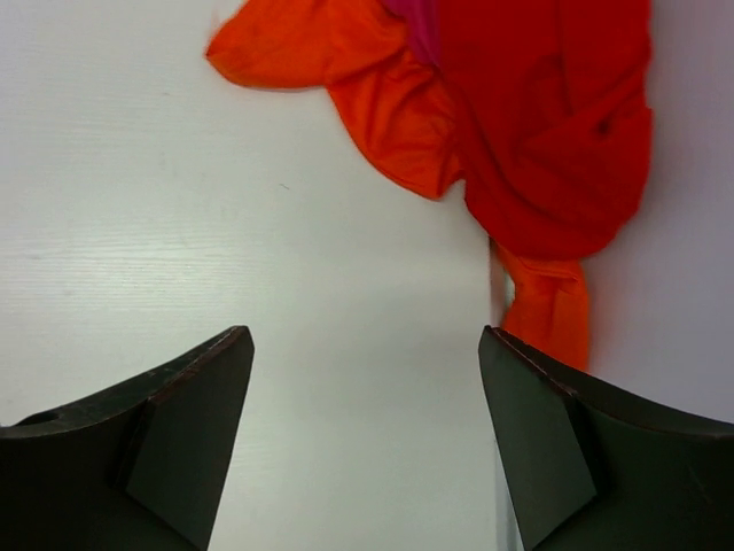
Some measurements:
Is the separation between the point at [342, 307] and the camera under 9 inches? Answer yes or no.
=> no
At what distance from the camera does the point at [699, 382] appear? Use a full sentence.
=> The range from the camera to the point at [699, 382] is 10.8 inches.
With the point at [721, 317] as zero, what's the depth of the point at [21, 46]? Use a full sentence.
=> The point at [21, 46] is more remote from the camera than the point at [721, 317] by 3.4 inches.
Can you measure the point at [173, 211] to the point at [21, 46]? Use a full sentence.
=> distance from the point at [173, 211] to the point at [21, 46] is roughly 6.7 inches
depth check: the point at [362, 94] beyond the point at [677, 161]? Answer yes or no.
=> yes
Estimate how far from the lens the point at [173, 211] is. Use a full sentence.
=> From the lens, the point at [173, 211] is about 14.1 inches away.
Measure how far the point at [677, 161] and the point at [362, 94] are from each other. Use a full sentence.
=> The straight-line distance between the point at [677, 161] and the point at [362, 94] is 9.3 inches.
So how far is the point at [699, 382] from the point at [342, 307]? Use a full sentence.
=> The segment joining the point at [699, 382] and the point at [342, 307] has a length of 9.8 inches.
